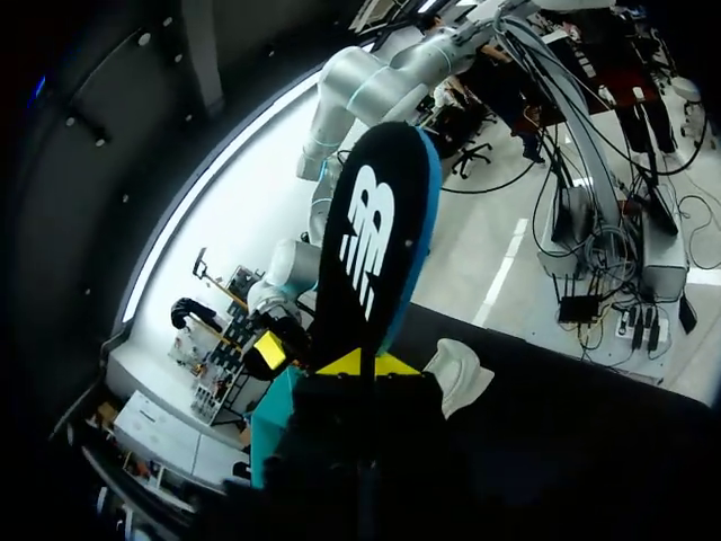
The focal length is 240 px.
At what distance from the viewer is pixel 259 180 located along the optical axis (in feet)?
9.89

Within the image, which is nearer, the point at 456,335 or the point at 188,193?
the point at 456,335

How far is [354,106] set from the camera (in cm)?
35.2

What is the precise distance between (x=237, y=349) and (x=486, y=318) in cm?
273.7

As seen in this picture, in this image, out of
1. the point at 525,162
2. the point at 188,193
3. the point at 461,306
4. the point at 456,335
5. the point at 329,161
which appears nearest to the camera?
the point at 456,335

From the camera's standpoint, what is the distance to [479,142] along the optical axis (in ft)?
9.68

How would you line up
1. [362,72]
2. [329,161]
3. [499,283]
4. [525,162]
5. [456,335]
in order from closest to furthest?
1. [362,72]
2. [456,335]
3. [329,161]
4. [499,283]
5. [525,162]

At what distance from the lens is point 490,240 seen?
171.3 centimetres

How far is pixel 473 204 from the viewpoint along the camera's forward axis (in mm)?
2225

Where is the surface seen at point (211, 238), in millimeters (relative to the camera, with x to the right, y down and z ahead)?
(-2177, -379, 2826)

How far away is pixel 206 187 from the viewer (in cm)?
274.5

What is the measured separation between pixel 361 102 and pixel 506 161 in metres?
2.57

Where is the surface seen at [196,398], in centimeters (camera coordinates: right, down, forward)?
(-266.8, 210.1, 258.6)

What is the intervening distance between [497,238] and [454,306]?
2.099 feet

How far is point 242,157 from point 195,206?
100.4 cm

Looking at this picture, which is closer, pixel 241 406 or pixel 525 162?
pixel 525 162

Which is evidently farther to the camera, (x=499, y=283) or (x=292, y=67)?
(x=292, y=67)

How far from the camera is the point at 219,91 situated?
1917mm

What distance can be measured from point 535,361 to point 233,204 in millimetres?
3530

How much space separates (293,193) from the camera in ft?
10.51

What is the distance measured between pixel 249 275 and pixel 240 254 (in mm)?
518

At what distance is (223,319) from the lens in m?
2.60

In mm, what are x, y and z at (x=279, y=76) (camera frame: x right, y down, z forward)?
(-1326, -2925, 2624)
